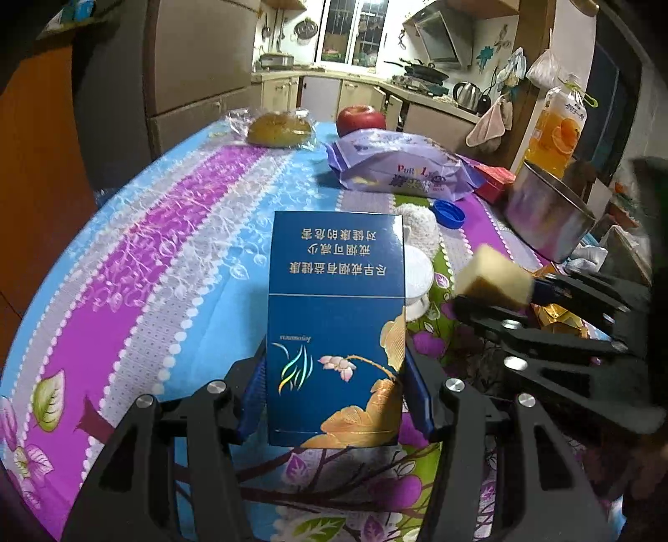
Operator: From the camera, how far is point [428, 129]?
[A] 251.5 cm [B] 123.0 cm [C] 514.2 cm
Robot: B
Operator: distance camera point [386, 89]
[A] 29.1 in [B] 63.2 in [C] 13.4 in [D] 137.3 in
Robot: B
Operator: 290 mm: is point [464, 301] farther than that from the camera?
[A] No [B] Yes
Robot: A
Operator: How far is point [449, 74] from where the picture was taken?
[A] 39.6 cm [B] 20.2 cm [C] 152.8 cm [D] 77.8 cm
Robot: C
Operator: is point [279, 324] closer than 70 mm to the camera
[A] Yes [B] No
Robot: B
